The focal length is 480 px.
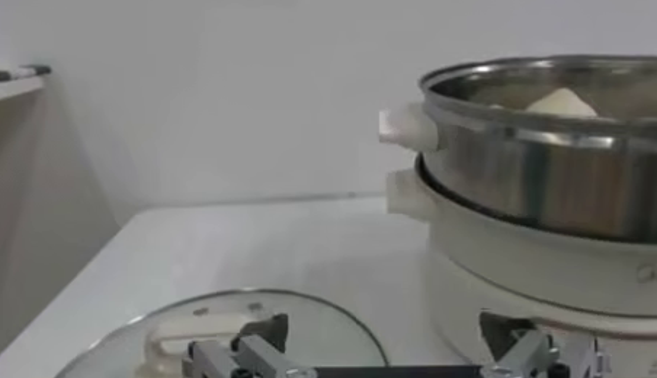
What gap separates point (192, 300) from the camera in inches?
19.98

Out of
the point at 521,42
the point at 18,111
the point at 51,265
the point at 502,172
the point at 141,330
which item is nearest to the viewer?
the point at 502,172

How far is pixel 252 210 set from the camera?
720 mm

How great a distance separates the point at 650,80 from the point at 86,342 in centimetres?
59.8

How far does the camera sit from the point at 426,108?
36.7 cm

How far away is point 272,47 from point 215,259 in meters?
0.295

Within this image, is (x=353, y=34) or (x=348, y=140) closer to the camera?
(x=353, y=34)

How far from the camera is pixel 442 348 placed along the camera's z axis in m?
0.411

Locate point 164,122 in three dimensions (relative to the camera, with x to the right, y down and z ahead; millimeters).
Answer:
(-234, -94, 709)

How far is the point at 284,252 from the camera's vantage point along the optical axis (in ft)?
1.950

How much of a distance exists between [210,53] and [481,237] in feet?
1.597

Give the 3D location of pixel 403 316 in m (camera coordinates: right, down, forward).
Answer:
(0.074, 0.124, 0.459)

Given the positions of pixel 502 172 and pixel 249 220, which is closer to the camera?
pixel 502 172

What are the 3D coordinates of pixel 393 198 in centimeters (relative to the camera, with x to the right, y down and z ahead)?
(5.6, 0.8, 40.7)

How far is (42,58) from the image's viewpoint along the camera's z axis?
2.243 ft

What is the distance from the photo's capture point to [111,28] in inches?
26.22

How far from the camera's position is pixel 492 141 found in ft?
0.981

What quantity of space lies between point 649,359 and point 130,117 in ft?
2.230

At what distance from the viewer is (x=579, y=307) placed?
0.301m

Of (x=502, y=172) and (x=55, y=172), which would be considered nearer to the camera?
(x=502, y=172)

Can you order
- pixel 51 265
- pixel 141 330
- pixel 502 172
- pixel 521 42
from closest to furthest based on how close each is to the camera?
pixel 502 172 < pixel 141 330 < pixel 521 42 < pixel 51 265

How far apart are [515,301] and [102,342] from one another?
0.374m

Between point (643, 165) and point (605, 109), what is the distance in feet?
0.801
